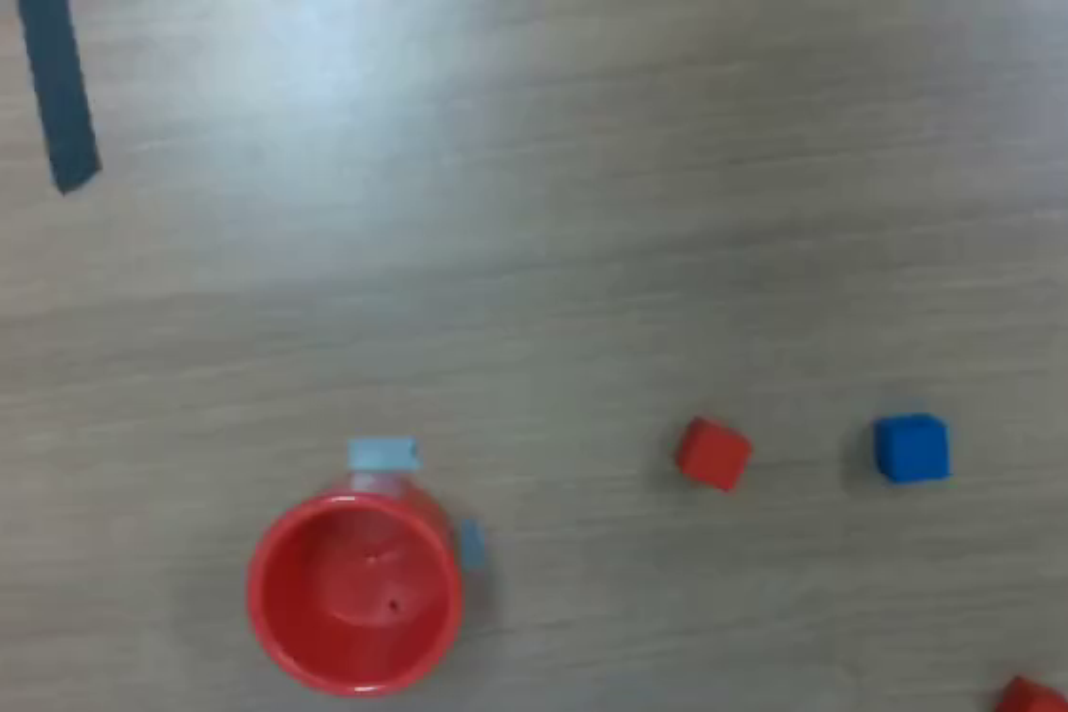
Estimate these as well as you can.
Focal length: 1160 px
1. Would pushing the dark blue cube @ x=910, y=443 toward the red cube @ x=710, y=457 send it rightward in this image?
no
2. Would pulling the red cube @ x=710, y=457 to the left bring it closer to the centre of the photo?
yes
